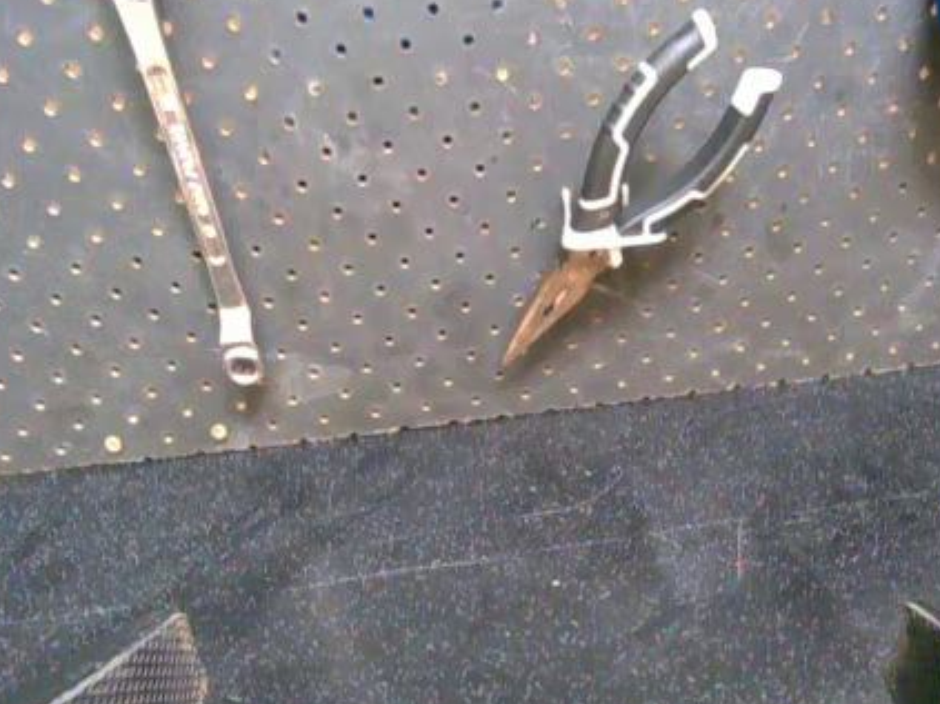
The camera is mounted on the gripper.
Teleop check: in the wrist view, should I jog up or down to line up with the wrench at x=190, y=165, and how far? Shift 1.0 inches up to line up.
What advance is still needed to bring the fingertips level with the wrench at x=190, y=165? That'd be 8.8 inches.
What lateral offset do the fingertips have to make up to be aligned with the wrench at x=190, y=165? Best guess: 6.0 inches to the left.
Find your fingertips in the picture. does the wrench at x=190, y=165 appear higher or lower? The wrench at x=190, y=165 is higher in the picture.
